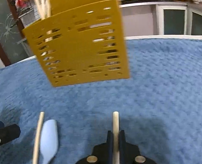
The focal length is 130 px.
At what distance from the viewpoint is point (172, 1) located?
2.789 ft

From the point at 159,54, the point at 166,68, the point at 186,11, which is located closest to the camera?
the point at 166,68

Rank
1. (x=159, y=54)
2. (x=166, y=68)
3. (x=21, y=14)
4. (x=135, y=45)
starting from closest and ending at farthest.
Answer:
(x=166, y=68), (x=159, y=54), (x=135, y=45), (x=21, y=14)

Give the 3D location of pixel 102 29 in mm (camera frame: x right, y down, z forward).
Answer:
(1, -72, 169)

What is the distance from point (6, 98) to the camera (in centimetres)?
28.2

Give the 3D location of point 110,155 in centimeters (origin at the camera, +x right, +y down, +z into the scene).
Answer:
(0.6, 4.8, 7.5)

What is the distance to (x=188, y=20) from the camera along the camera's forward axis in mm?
916

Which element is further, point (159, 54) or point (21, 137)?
point (159, 54)

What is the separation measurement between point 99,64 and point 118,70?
0.102ft

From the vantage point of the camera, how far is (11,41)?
4.870ft

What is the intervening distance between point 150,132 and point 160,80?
9.5 cm

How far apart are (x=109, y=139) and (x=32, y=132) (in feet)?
0.482

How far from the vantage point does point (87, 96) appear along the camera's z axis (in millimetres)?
207

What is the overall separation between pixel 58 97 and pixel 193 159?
0.737 ft

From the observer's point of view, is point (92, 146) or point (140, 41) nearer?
point (92, 146)

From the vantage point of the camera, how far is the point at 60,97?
22.2 centimetres

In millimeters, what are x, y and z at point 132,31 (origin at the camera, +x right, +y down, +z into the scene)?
(269, -462, 1093)

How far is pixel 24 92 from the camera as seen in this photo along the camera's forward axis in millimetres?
271

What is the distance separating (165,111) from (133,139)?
0.186ft

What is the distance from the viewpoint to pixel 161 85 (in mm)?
187

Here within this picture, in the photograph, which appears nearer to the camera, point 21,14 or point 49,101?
point 49,101

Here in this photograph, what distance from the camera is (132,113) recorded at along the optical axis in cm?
16.3

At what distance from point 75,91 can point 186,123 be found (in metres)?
0.180
